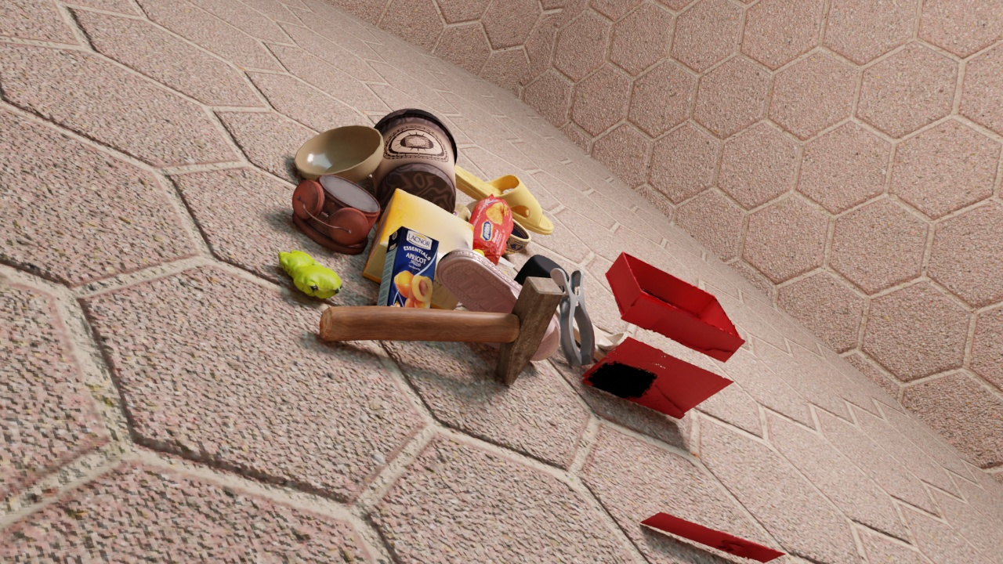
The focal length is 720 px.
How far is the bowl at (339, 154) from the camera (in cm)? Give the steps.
Opposite edges: (296, 152), (382, 159)
True size ≈ 14.6 cm
Size in pixels = sqrt((382 - 296)^2 + (159 - 152)^2) = 86 px
Distance = focal length * true size / size in pixels = 720 * 14.6 / 86 = 122.2 cm
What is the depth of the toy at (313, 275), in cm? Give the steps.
Opposite edges: (278, 253), (338, 292)
True size ≈ 9.0 cm
Size in pixels = sqrt((338 - 278)^2 + (292 - 253)^2) = 72 px
Distance = focal length * true size / size in pixels = 720 * 9.0 / 72 = 90.0 cm
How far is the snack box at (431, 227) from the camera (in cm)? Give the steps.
Opposite edges: (384, 210), (472, 250)
True size ≈ 14.8 cm
Size in pixels = sqrt((472 - 384)^2 + (250 - 210)^2) = 97 px
Distance = focal length * true size / size in pixels = 720 * 14.8 / 97 = 109.9 cm
